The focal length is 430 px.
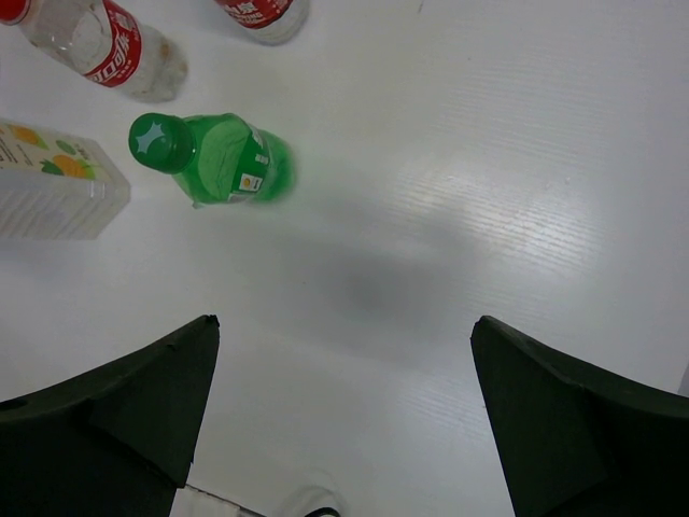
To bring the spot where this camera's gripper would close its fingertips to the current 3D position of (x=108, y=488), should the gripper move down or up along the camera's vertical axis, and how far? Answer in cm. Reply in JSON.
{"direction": "down", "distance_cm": 2.1}

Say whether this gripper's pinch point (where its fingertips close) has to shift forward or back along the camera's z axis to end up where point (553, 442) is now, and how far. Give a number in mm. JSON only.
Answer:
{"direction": "back", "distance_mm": 58}

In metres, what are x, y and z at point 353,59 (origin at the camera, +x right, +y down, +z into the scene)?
(0.001, -0.169, 0.350)

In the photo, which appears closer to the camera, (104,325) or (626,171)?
(626,171)

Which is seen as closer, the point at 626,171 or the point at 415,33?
the point at 626,171

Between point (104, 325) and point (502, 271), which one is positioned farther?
point (104, 325)

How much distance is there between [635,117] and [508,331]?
0.919ft

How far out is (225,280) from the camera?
1.296ft

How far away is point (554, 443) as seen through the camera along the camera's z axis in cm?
9.1

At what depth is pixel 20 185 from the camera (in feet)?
1.03

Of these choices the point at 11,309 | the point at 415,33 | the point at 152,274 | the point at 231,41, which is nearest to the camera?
the point at 415,33

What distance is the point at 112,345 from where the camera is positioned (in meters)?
0.43

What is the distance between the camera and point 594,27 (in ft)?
1.02

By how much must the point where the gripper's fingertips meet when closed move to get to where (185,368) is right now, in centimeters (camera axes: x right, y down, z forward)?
(-4.4, 0.8, -3.1)

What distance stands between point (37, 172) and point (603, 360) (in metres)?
0.46

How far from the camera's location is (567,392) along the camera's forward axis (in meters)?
0.09

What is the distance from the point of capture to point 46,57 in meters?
0.41

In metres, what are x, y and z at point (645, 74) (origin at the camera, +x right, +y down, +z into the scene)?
(0.215, -0.138, 0.307)

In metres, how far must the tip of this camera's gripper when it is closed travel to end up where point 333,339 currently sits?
0.23

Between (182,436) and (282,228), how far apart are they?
0.899ft

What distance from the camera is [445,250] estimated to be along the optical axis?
350 mm

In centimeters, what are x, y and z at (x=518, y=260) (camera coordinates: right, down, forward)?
(13.3, -0.3, 33.9)

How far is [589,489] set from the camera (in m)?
0.08

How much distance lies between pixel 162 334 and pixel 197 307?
0.163ft

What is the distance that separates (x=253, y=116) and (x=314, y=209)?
0.10m

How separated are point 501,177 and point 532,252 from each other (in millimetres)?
65

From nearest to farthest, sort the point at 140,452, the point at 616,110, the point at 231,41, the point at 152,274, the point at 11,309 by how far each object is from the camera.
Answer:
the point at 140,452 < the point at 616,110 < the point at 231,41 < the point at 152,274 < the point at 11,309
